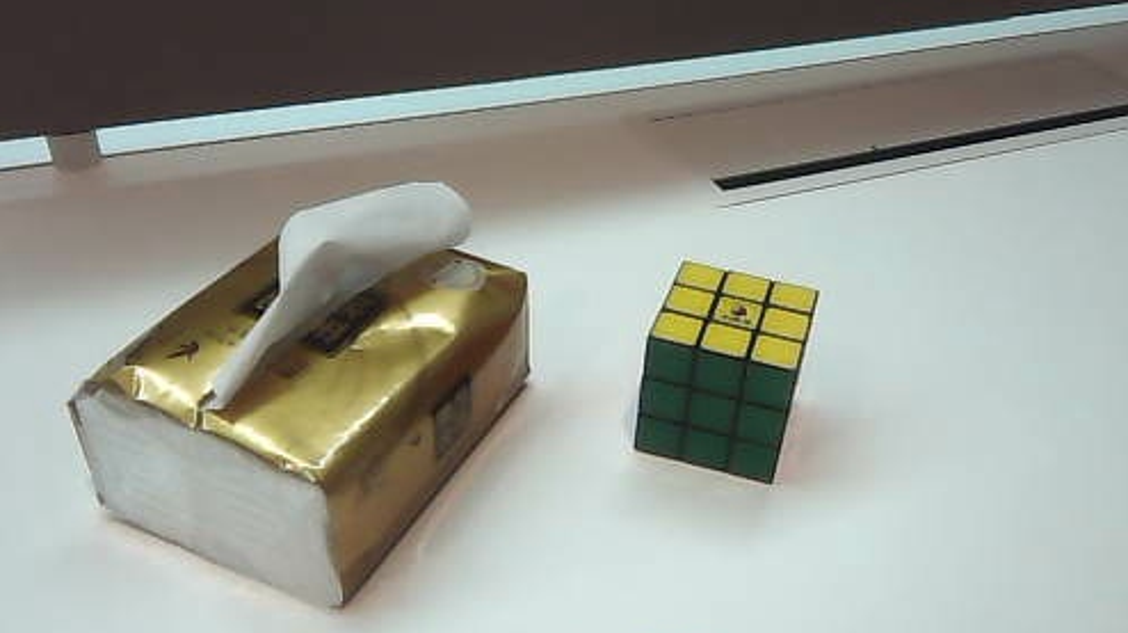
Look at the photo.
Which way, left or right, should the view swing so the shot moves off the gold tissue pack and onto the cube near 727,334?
Right
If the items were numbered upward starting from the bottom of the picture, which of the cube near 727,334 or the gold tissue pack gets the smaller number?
The gold tissue pack
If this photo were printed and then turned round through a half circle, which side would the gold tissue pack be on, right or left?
Right
